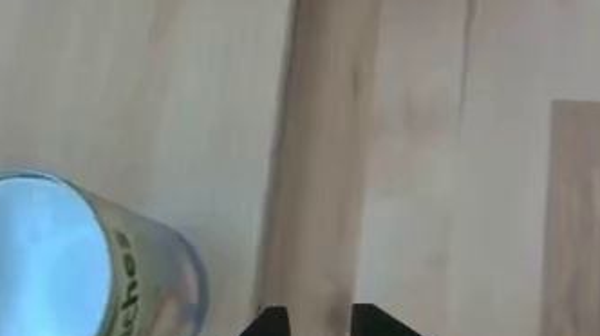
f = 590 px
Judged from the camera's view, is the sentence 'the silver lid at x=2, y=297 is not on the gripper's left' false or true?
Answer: false
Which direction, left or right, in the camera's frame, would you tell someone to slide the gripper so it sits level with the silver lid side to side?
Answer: left
